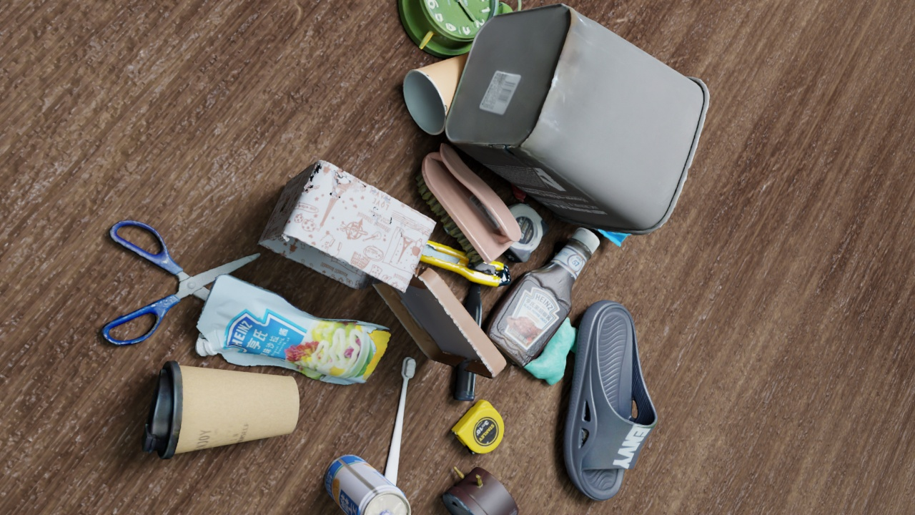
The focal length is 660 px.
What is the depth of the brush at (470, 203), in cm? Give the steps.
Edges: (426, 154), (503, 253)
True size across the line of sight ≈ 14.7 cm
Apparent size = √((503 - 426)² + (253 - 154)²) = 125 px
Depth = focal length · true size / apparent size = 660 · 14.7 / 125 = 77.6 cm
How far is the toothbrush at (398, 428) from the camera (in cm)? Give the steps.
Edges: (410, 357), (389, 481)
True size across the line of sight ≈ 14.8 cm
Apparent size = √((410 - 389)² + (481 - 357)²) = 126 px
Depth = focal length · true size / apparent size = 660 · 14.8 / 126 = 77.5 cm
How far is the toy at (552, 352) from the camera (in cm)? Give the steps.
Edges: (575, 328), (534, 376)
True size across the line of sight ≈ 8.4 cm
Apparent size = √((575 - 534)² + (376 - 328)²) = 63 px
Depth = focal length · true size / apparent size = 660 · 8.4 / 63 = 88.0 cm
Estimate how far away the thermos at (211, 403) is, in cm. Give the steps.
Edges: (150, 405), (296, 425)
True size across the line of sight ≈ 14.8 cm
Apparent size = √((296 - 150)² + (425 - 405)²) = 147 px
Depth = focal length · true size / apparent size = 660 · 14.8 / 147 = 66.4 cm
